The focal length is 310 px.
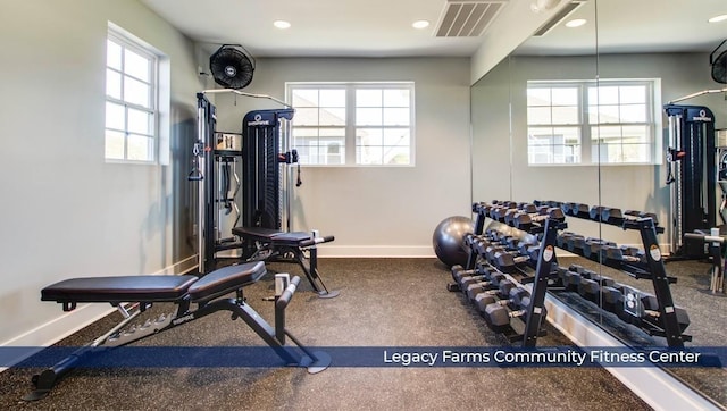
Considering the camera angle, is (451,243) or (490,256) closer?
(490,256)

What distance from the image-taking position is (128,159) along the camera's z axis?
2979mm

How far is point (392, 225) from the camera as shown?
14.8ft

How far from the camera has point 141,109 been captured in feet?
10.4

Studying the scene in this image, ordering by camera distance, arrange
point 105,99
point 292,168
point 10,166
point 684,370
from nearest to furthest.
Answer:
point 684,370 → point 10,166 → point 105,99 → point 292,168

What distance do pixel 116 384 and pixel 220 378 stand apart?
54 centimetres

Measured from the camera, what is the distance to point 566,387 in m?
1.62

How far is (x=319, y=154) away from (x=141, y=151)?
2.15 m

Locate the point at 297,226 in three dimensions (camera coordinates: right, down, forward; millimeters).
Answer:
(-960, 304, 4512)

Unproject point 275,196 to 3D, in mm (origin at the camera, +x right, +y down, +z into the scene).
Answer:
(-1117, -108, 3961)

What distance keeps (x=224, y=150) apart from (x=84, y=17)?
169 centimetres

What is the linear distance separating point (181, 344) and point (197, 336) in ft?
0.39

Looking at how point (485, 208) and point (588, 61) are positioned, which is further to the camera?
point (485, 208)

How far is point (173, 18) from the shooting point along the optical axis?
335 cm

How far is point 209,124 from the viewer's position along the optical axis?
3.61 m

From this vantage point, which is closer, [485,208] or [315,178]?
[485,208]

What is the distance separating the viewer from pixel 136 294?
1.67 m

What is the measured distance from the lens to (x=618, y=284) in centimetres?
204

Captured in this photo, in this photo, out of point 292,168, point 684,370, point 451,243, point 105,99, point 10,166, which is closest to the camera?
point 684,370

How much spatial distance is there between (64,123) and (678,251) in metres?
3.98

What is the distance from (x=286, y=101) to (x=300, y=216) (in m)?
1.67

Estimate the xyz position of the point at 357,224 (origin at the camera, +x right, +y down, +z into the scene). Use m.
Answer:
(-0.09, 0.27, 4.53)

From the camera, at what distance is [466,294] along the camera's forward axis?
8.61ft
